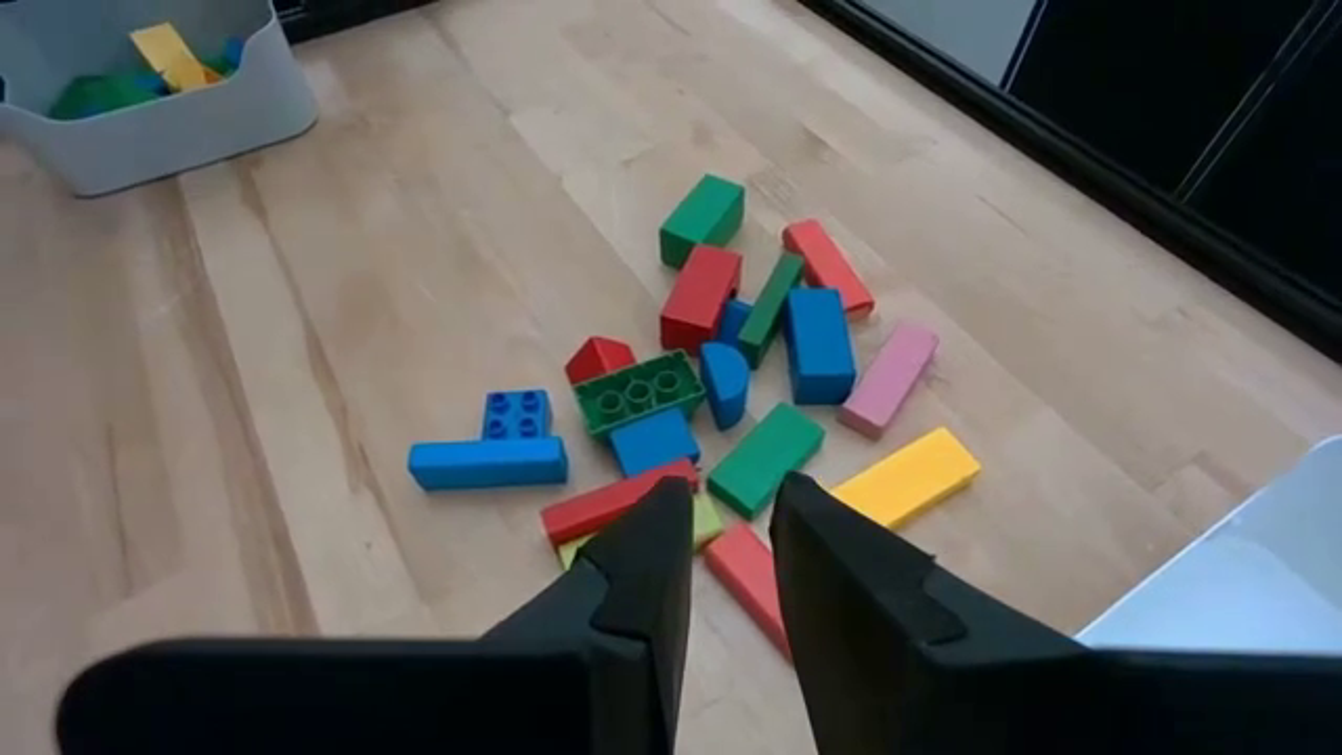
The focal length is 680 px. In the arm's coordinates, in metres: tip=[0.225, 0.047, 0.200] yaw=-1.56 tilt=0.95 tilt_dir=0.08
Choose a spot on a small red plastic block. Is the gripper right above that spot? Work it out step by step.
Small red plastic block: pixel (709, 273)
Going straight down, the gripper lands at: (744, 704)
Error right in the image: about -0.009 m
Error up in the image: about 0.225 m
Image right, in the arm's axes = (cos(yaw), sin(yaw)) = (cos(-1.56), sin(-1.56)) = (0.011, -1.000)
Image up, in the arm's axes = (-sin(yaw), cos(yaw)) = (1.000, 0.011)
Move = error right * image right + error up * image up = -0.009 * (0.011, -1.000) + 0.225 * (1.000, 0.011) = (0.225, 0.011) m
Target = tip + move = (0.225, 0.047) + (0.225, 0.011) = (0.450, 0.058) m
Length of the move = sqrt(0.225^2 + 0.011^2) = 0.225 m
Lined up (within 0.02 m)? 0.225 >= 0.02, so no
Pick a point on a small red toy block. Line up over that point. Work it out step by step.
Small red toy block: pixel (602, 355)
Going straight down, the gripper lands at: (744, 704)
Error right in the image: about -0.069 m
Error up in the image: about 0.175 m
Image right, in the arm's axes = (cos(yaw), sin(yaw)) = (cos(-1.56), sin(-1.56)) = (0.011, -1.000)
Image up, in the arm's axes = (-sin(yaw), cos(yaw)) = (1.000, 0.011)
Move = error right * image right + error up * image up = -0.069 * (0.011, -1.000) + 0.175 * (1.000, 0.011) = (0.174, 0.071) m
Target = tip + move = (0.225, 0.047) + (0.174, 0.071) = (0.399, 0.118) m
Length of the move = sqrt(0.174^2 + 0.071^2) = 0.188 m
Already lined up (within 0.02 m)? 0.188 >= 0.02, so no
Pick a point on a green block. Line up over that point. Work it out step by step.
Green block: pixel (781, 443)
Going straight down, the gripper lands at: (744, 704)
Error right in the image: about 0.024 m
Error up in the image: about 0.121 m
Image right, in the arm's axes = (cos(yaw), sin(yaw)) = (cos(-1.56), sin(-1.56)) = (0.011, -1.000)
Image up, in the arm's axes = (-sin(yaw), cos(yaw)) = (1.000, 0.011)
Move = error right * image right + error up * image up = 0.024 * (0.011, -1.000) + 0.121 * (1.000, 0.011) = (0.121, -0.023) m
Target = tip + move = (0.225, 0.047) + (0.121, -0.023) = (0.346, 0.024) m
Length of the move = sqrt(0.121^2 + (-0.023)^2) = 0.123 m
Already lined up (within 0.02 m)? 0.123 >= 0.02, so no
